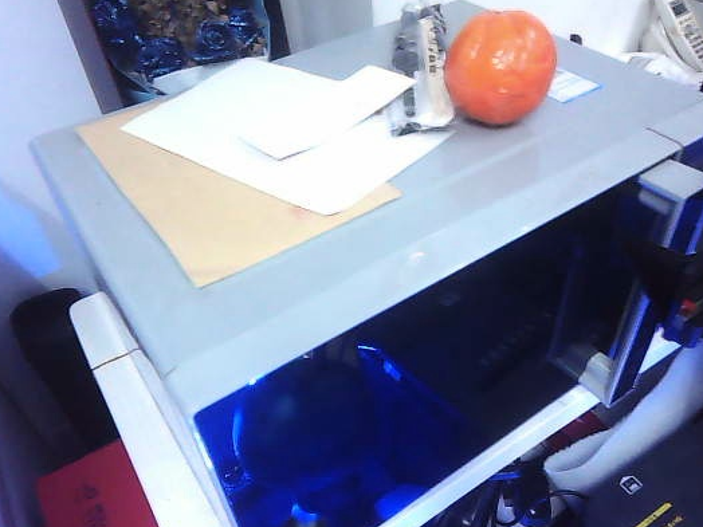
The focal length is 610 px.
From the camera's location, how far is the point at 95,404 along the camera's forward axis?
0.962m

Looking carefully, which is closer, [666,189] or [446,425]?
[666,189]

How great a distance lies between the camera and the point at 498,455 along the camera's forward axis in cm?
56.1

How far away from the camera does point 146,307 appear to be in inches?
13.15

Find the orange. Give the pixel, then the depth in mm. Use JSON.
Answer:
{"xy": [501, 65], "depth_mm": 405}

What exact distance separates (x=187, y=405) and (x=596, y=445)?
67.7 centimetres

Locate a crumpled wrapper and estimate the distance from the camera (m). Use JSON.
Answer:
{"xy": [420, 46], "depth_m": 0.536}

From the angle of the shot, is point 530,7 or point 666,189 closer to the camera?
point 666,189

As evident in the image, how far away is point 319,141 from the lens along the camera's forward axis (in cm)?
44.4

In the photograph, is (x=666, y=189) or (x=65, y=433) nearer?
(x=666, y=189)

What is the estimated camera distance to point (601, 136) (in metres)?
0.435

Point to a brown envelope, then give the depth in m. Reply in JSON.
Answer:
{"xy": [199, 209], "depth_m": 0.395}

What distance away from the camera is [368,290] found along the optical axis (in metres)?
0.333

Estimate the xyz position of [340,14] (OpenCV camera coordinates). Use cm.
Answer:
(-1.4, -32.3, 80.6)

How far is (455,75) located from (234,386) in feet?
0.875

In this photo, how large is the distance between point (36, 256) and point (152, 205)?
584mm

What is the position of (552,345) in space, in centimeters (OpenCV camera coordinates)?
(18.7, 7.6, 56.1)

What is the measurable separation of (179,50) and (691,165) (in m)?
0.521

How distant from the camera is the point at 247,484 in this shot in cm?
36.0

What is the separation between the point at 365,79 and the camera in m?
0.496
